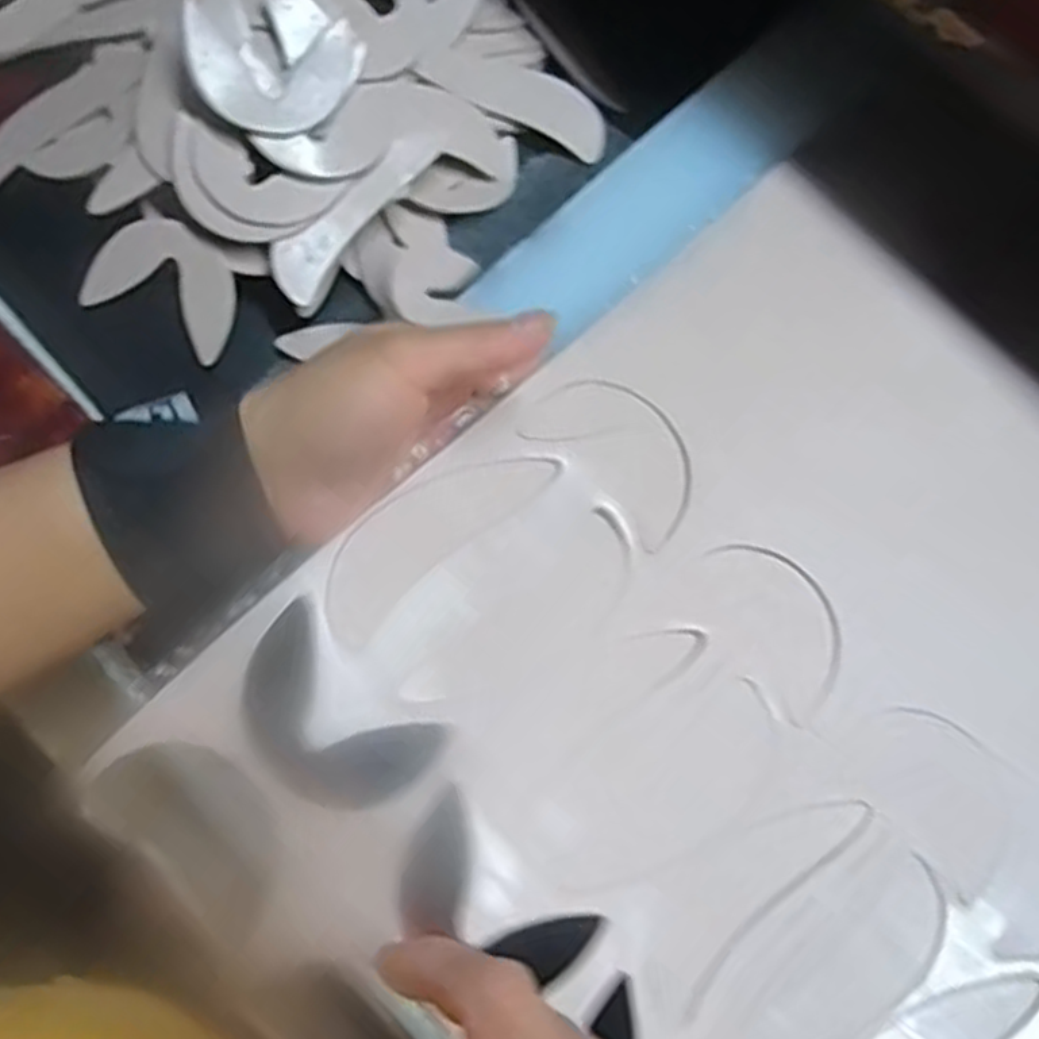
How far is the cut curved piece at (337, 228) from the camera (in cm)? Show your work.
Opposite edges: (433, 130), (293, 305)
Physical span ≈ 9.4 cm
Span in the image = sqrt((433 - 293)^2 + (305 - 130)^2) = 224 px
Focal length ≈ 940 px
Depth = focal length * physical span / span in the image = 940 * 9.4 / 224 = 39.4 cm
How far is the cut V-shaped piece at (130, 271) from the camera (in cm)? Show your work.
Opposite edges: (97, 252), (234, 321)
Physical span ≈ 6.6 cm
Span in the image = sqrt((234 - 97)^2 + (321 - 252)^2) = 153 px
Depth = focal length * physical span / span in the image = 940 * 6.6 / 153 = 40.5 cm
